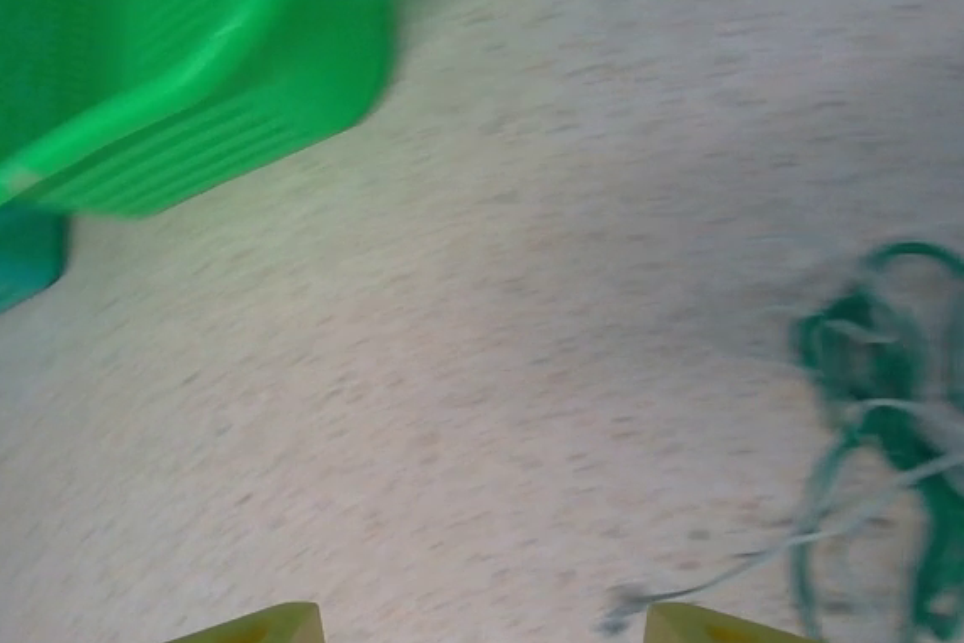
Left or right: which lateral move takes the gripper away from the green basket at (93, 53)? right
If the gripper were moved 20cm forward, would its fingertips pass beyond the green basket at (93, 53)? no
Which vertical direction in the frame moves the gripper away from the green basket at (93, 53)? down
